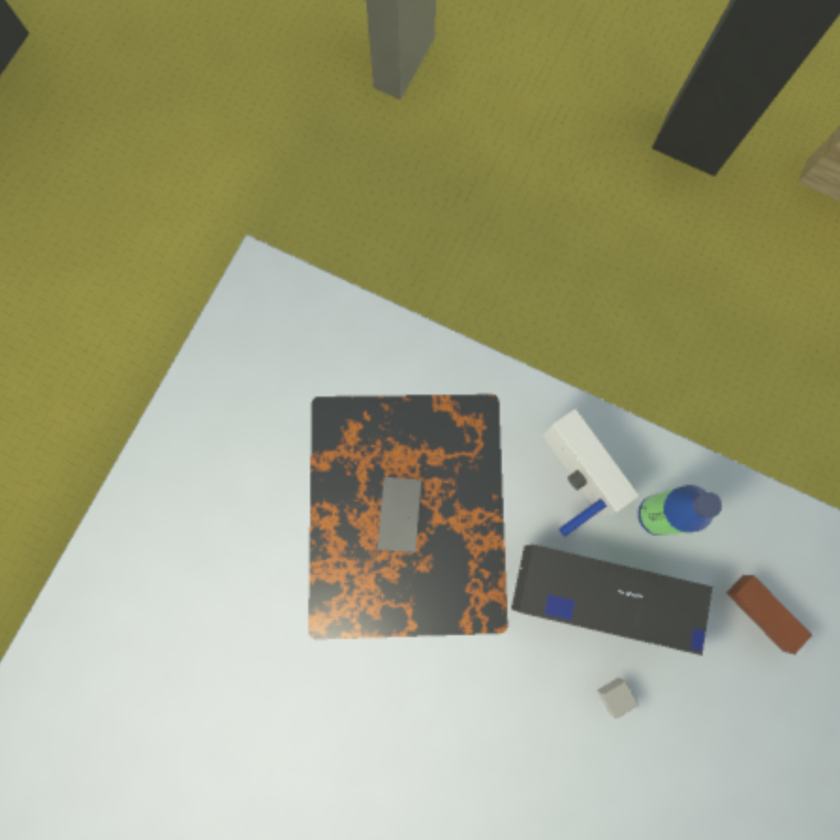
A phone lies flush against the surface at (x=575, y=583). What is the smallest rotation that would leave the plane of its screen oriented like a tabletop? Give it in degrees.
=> 0°.
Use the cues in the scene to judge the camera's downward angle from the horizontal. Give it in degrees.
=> 79°.
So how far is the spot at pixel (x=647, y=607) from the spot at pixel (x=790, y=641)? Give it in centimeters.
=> 21.3 cm.
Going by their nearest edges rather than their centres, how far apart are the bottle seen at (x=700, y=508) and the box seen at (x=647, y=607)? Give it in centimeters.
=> 5.5 cm.
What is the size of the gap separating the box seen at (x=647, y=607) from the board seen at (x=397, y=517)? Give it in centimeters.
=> 14.3 cm.
